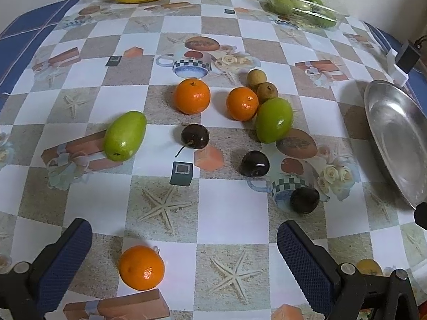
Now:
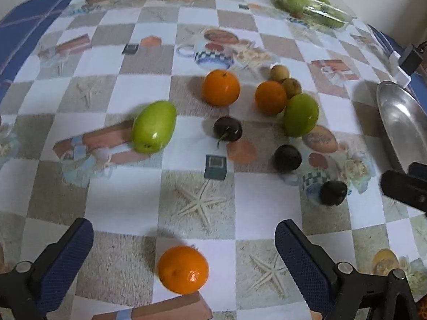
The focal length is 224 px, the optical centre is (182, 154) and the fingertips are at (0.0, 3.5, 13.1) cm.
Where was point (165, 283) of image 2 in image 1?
[123, 278]
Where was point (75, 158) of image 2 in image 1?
[59, 164]
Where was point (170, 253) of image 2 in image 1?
[129, 252]
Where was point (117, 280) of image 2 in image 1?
[88, 274]
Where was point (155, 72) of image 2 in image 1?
[134, 82]
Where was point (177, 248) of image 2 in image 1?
[136, 248]
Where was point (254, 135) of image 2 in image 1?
[224, 142]
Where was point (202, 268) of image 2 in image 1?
[157, 267]
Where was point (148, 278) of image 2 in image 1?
[115, 273]
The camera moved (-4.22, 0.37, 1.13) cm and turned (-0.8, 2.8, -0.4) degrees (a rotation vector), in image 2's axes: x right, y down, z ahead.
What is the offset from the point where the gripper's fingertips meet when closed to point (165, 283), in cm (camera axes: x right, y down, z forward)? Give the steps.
Same point in image 1: (123, 278)
Lens distortion: too large to triangulate
Estimated depth ≈ 13.9 cm
Right of the camera ≈ -1.2 cm
Down from the camera ≈ 9.1 cm
From the fingertips = (right, down, depth) - fingertips = (-1.2, 9.1, 13.9) - (0.0, 3.5, 13.1) = (-1.2, 5.6, 0.8) cm
Would the fingertips close on that exact spot? no
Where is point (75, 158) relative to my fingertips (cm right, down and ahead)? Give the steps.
Same point in image 1: (59, 164)
Lens distortion: too large to triangulate
Estimated depth ≈ 20.7 cm
Right of the camera ≈ -10.8 cm
Down from the camera ≈ 0.4 cm
From the fingertips = (right, down, depth) - fingertips = (-10.8, 0.4, 20.7) - (0.0, 3.5, 13.1) = (-10.8, -3.1, 7.6) cm
Would the fingertips close on that exact spot? no
